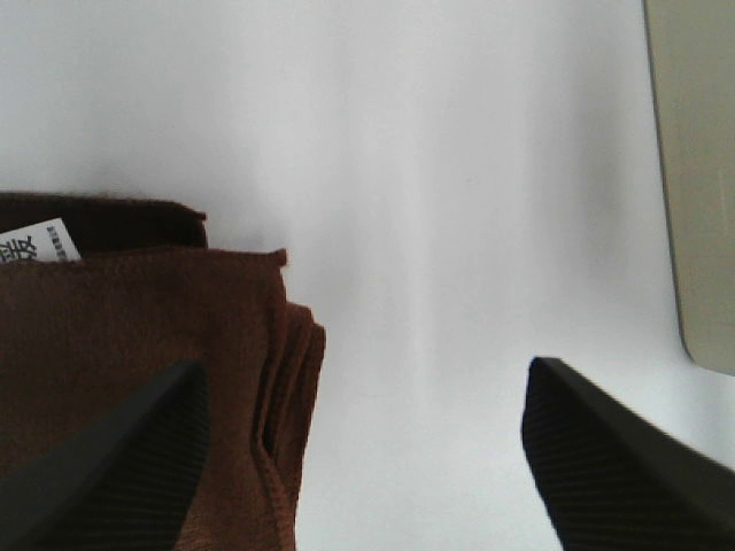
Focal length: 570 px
Depth to pixel (520, 470), please. [millimetres] Reply in plain English.

About 319 mm from the camera.

please estimate depth for pixel (237, 268)
[millimetres] Reply in plain English.

Pixel (237, 268) sits about 194 mm away.

Of pixel (724, 311) and pixel (329, 125), which is a longer way from the camera? Reply in plain English.

Pixel (724, 311) is the more distant one.

how far away is pixel (498, 218) from the camera in this shot
[millimetres] Reply in plain English.

314 mm from the camera.

Find which of pixel (91, 241) and pixel (546, 245) lies farther from the camera. Reply in plain English.

Pixel (546, 245) lies farther out.

how far is pixel (546, 245) from pixel (329, 125) in real life
[millimetres] Reply in plain English.

Estimated: 153 mm.

